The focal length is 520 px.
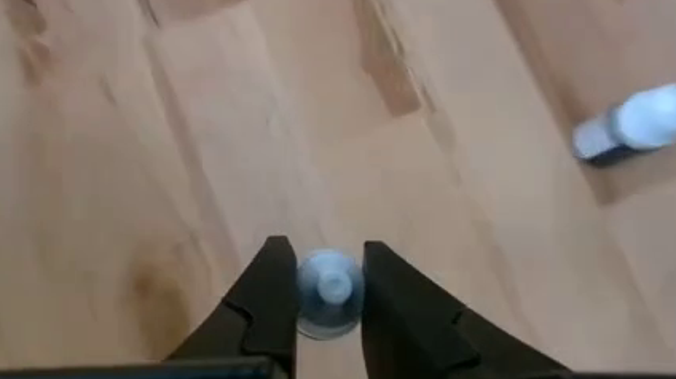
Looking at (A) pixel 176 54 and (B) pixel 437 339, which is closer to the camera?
(B) pixel 437 339

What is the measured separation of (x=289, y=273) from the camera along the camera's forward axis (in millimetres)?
88

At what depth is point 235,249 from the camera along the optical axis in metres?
0.174

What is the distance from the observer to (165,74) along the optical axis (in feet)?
0.605

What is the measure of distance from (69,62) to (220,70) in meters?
0.056

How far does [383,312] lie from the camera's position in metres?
0.085

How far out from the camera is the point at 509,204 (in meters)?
0.186

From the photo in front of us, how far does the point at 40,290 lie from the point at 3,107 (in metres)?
0.068

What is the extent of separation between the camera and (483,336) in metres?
0.069

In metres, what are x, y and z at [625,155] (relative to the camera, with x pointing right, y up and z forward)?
(0.095, 0.011, 0.179)

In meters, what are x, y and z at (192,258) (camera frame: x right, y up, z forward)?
(-0.050, -0.024, 0.172)

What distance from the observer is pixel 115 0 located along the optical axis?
0.188m

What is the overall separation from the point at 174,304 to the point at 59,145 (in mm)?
70

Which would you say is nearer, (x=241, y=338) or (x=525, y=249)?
(x=241, y=338)

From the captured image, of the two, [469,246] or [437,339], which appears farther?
[469,246]

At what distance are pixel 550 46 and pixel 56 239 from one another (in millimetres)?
192

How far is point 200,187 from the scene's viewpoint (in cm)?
17.7

